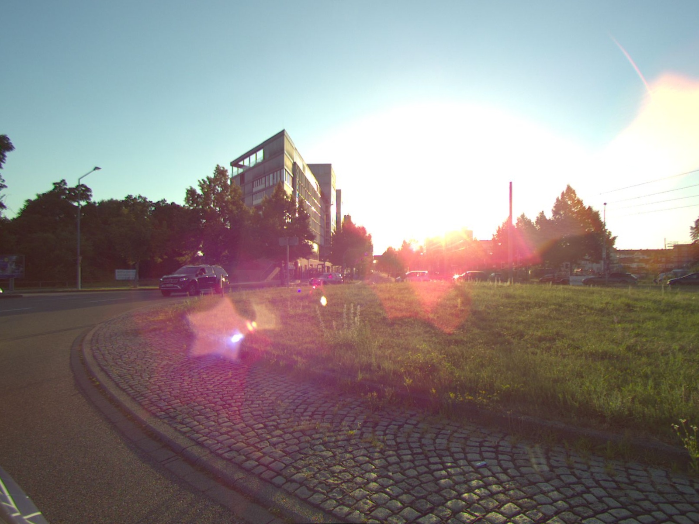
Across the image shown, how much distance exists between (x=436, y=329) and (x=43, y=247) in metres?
54.5

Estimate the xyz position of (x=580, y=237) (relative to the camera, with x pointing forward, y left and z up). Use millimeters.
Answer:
(65463, -34341, 3610)

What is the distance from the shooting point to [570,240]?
64922mm

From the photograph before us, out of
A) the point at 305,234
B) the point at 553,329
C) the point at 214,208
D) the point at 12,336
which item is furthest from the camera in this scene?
the point at 305,234

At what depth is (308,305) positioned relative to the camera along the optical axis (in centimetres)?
1369

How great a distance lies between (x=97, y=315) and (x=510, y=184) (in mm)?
32449

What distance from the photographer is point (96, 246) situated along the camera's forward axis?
63466 mm

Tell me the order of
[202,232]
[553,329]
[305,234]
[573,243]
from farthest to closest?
[573,243], [305,234], [202,232], [553,329]

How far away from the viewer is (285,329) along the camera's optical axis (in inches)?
336

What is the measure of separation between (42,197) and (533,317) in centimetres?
7817

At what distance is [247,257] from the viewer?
1882 inches

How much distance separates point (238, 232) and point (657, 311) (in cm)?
4027

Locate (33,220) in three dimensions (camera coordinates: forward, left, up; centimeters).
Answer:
(5643, 4144, 524)

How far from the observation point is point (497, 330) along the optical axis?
796cm

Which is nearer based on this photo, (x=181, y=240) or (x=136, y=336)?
(x=136, y=336)

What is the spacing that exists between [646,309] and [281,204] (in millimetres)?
45083

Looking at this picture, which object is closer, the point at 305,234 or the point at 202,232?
the point at 202,232

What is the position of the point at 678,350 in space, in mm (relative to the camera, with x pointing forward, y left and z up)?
(6107, -4541, -1194)

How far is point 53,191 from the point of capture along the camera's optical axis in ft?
221

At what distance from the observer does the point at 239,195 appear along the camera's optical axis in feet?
161

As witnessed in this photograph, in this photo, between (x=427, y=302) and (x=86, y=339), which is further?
(x=427, y=302)

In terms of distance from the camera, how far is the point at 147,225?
42166mm

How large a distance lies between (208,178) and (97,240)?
2560cm
